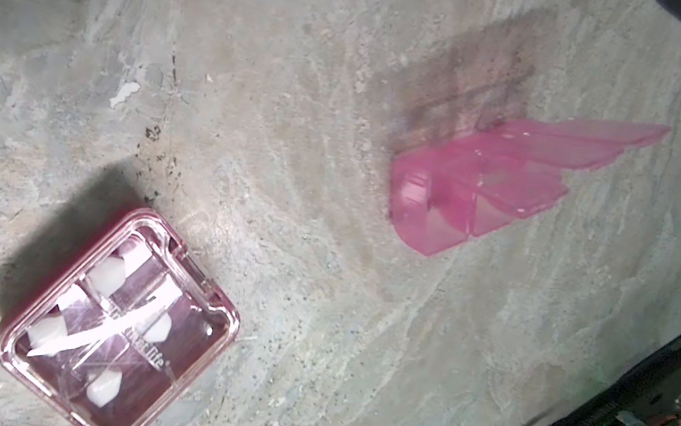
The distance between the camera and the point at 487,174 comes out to 0.261 m.
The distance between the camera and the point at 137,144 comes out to 0.168 m.
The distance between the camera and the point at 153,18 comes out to 0.156 m.
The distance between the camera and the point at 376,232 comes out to 0.256 m.
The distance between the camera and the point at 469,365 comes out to 0.340 m.
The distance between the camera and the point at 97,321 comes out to 0.162 m.
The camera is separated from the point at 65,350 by 0.160 m.
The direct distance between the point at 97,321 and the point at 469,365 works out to 0.236 m.
